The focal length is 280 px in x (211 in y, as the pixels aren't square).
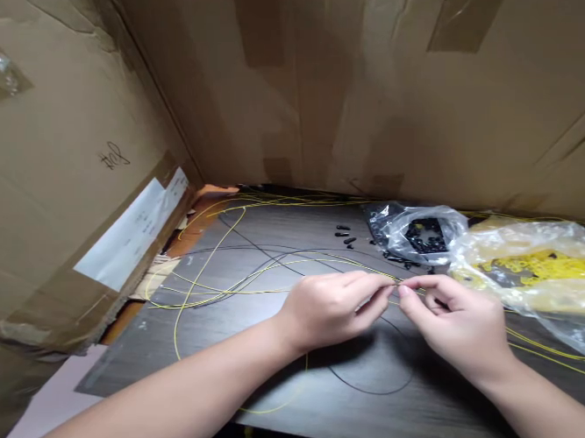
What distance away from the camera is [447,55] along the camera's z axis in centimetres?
32.6

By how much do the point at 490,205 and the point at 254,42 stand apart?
1.649ft

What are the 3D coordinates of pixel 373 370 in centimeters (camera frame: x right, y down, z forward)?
(8.9, 22.1, 28.3)

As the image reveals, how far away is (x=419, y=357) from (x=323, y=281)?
0.178m

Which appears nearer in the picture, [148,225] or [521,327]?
[521,327]

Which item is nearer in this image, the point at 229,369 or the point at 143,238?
the point at 229,369

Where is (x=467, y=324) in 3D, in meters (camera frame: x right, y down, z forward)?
(0.152, 0.122, 0.222)

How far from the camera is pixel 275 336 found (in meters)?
0.259

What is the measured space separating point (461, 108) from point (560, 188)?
9.87 inches

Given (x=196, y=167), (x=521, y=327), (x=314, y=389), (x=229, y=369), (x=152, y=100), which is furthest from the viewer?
(x=196, y=167)

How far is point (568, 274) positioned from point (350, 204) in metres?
0.370

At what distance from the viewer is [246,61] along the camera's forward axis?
0.400 metres

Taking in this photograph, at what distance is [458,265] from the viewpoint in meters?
0.378

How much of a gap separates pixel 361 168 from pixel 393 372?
0.413 meters

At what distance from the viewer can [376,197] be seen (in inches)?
21.71

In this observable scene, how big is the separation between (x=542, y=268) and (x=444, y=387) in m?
0.286

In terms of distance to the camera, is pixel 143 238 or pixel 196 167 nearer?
pixel 143 238

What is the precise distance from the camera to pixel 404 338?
31.4cm

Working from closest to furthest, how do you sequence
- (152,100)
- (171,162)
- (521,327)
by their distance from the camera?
(521,327)
(152,100)
(171,162)

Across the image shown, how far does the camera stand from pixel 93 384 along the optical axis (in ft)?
0.975

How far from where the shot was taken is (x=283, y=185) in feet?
1.978

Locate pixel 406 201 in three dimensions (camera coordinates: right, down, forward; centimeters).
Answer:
(22.5, -4.6, 53.5)

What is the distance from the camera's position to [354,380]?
0.904 ft
